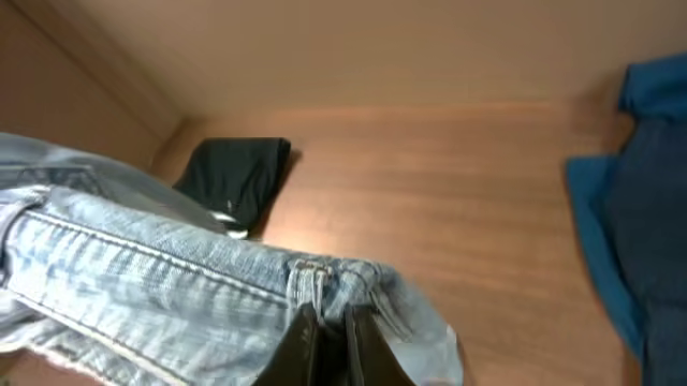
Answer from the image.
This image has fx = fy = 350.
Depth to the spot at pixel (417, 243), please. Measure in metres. Estimated at 0.586 metres.
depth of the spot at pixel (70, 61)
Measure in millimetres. It's 850 millimetres away.
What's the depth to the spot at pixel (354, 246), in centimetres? 62.7 centimetres or so.
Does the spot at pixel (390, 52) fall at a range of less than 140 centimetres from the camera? Yes
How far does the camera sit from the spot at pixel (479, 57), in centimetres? I'd estimate 61.6 centimetres.
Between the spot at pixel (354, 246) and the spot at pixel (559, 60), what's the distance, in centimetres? 46.7 centimetres or so.
